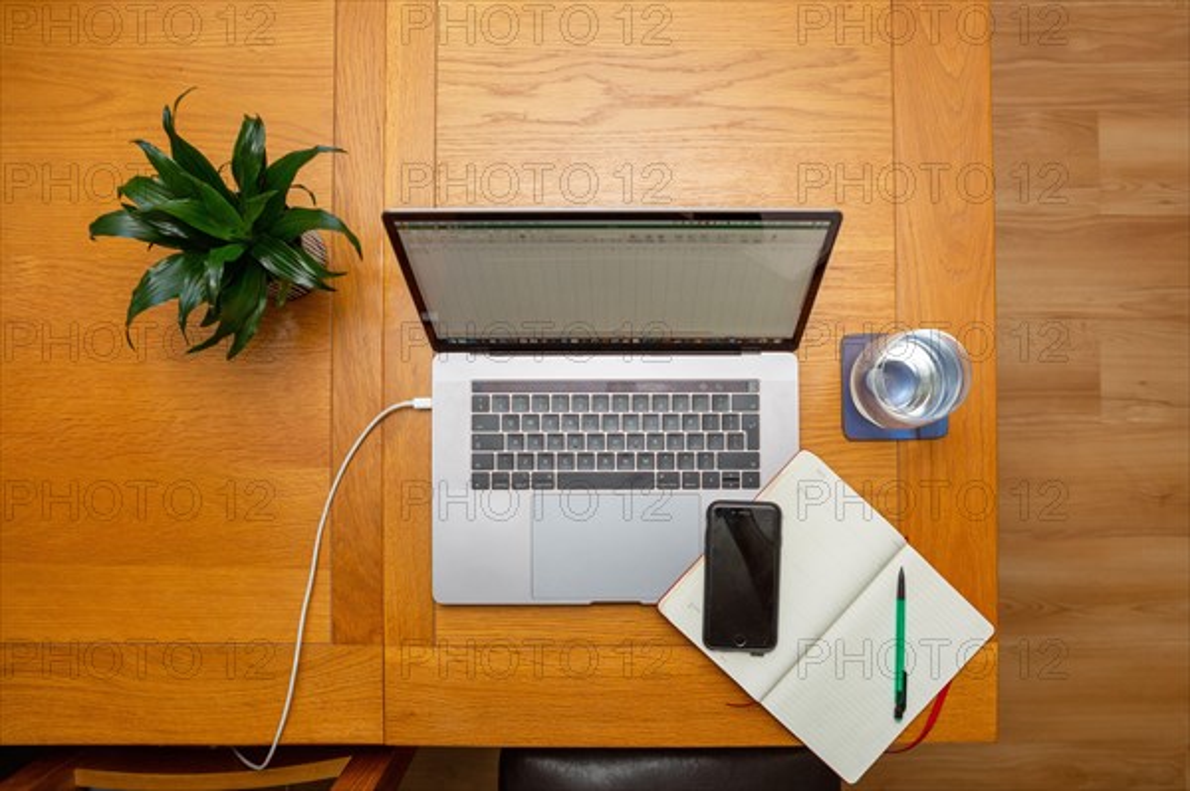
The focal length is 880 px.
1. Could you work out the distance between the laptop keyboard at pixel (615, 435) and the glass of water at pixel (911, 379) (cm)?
28.6cm.
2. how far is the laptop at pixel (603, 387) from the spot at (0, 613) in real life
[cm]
61.0cm.
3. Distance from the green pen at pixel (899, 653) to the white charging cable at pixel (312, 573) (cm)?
54.6cm.
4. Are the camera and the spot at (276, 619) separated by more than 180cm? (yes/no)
No.
